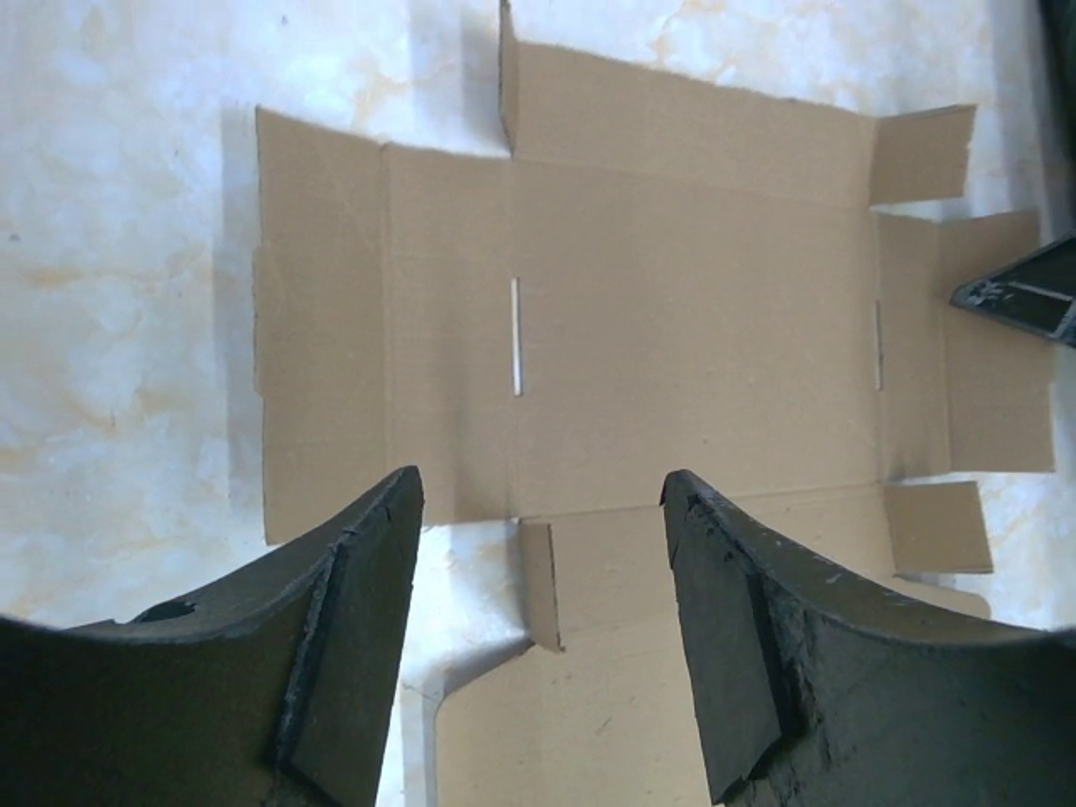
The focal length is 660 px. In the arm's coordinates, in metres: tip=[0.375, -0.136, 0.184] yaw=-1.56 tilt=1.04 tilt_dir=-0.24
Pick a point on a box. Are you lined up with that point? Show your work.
Box: at (648, 295)
Going straight down, the gripper lands at: (415, 484)
Error right in the picture ≈ 0.124 m
Error up in the picture ≈ 0.104 m
Picture right, in the arm's axes = (cos(yaw), sin(yaw)) = (cos(-1.56), sin(-1.56)) = (0.011, -1.000)
Picture up, in the arm's axes = (-sin(yaw), cos(yaw)) = (1.000, 0.011)
Move = error right × picture right + error up × picture up = 0.124 × (0.011, -1.000) + 0.104 × (1.000, 0.011) = (0.105, -0.123) m
New position = tip + move = (0.375, -0.136) + (0.105, -0.123) = (0.480, -0.259) m
Length of the move = √(0.105² + (-0.123)²) = 0.162 m
Lined up (within 0.02 m)? 0.162 ≥ 0.02, so no
